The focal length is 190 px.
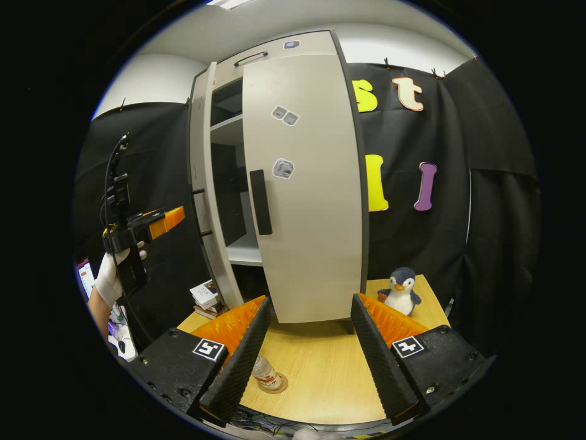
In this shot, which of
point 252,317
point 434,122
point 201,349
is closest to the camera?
point 201,349

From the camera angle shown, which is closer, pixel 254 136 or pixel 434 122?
pixel 254 136

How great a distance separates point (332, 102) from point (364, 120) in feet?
1.87

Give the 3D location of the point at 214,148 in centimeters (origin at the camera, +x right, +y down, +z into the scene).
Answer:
(-28.4, -29.7, 57.8)

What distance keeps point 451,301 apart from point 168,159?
2.18 m

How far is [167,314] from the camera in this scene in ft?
2.99

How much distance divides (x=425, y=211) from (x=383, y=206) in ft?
0.78

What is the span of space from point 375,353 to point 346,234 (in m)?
0.34

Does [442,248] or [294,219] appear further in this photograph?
[442,248]

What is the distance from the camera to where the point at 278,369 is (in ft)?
1.19

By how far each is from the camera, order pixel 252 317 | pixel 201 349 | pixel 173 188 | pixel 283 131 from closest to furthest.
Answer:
pixel 201 349, pixel 252 317, pixel 283 131, pixel 173 188

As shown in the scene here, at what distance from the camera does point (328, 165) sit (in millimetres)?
363

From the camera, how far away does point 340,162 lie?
1.180 feet

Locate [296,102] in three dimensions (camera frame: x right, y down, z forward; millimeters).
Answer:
(2, -293, 327)

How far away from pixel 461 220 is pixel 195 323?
1.47 meters

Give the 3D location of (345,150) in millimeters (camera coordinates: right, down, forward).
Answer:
(105, -165, 352)

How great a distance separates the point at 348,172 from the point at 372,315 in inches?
12.84

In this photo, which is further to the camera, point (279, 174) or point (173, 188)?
point (173, 188)

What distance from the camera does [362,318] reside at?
0.10m

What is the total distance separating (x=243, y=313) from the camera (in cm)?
11.5

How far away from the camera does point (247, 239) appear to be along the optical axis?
67.4 centimetres

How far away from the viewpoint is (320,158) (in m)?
0.36

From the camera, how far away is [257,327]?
4.06 inches
